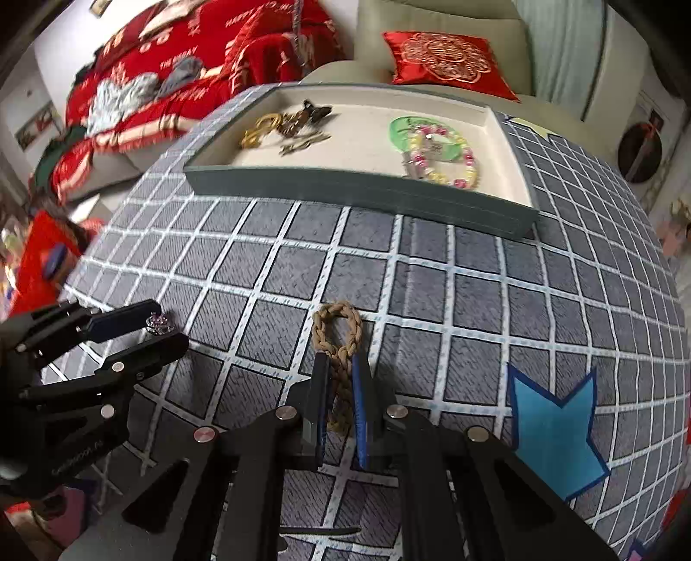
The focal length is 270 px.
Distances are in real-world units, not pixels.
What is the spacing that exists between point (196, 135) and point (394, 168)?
0.927 ft

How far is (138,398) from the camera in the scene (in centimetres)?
13.0

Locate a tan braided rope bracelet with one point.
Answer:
(339, 341)

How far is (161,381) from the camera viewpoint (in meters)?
0.135

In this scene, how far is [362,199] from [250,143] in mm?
155

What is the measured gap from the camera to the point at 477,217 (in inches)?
6.33

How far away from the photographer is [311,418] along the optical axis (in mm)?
73

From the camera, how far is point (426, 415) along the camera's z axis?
119 millimetres

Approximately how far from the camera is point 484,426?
4.43 inches

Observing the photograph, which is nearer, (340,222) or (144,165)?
(340,222)

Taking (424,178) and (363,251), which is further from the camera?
(424,178)

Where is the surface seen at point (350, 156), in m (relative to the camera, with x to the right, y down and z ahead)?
(0.011, -0.124, 0.217)

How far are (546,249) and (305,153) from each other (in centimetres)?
22.8

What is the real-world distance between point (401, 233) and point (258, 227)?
10.4 cm

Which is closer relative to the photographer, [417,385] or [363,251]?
[417,385]

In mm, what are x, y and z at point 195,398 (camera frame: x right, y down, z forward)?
(-83, 60, 130)

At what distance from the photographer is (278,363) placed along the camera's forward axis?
0.455ft

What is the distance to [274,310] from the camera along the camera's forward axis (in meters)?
0.154
